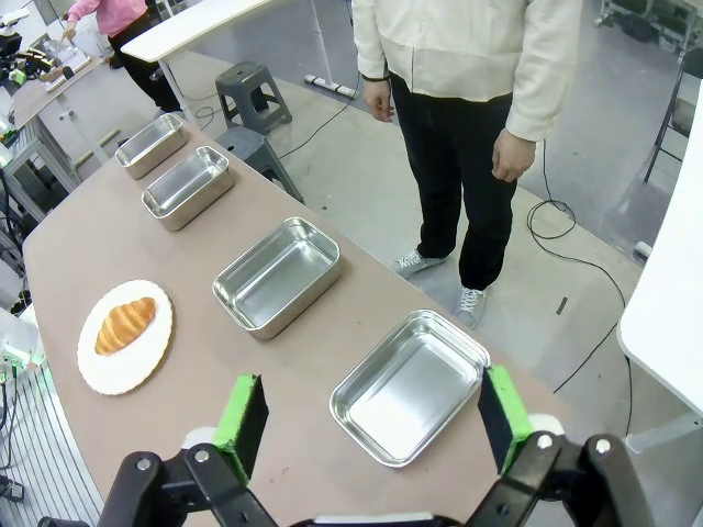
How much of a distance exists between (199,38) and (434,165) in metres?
1.17

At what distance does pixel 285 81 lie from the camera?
2.69 metres

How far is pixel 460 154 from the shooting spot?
934 mm

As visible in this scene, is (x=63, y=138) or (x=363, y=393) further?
(x=63, y=138)

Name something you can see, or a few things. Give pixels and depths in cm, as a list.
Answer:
- bread [126,325]: 59.2 cm

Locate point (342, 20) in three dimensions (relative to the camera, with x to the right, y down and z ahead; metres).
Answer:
(-0.093, -2.367, 3.204)

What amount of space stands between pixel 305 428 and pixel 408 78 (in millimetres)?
727

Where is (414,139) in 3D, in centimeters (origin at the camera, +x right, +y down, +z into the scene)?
(17.3, -36.5, 104.6)

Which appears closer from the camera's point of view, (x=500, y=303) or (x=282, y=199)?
(x=282, y=199)

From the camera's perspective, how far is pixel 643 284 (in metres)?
0.52

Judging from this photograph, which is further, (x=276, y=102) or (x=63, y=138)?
(x=63, y=138)

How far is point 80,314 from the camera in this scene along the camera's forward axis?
26.49 inches

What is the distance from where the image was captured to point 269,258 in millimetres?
639

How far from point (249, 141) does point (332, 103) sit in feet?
3.37

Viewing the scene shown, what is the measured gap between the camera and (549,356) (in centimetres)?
134.9

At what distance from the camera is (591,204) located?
166.0 centimetres

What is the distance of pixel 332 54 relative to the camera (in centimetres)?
282.2

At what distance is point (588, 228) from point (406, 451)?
1.58 meters
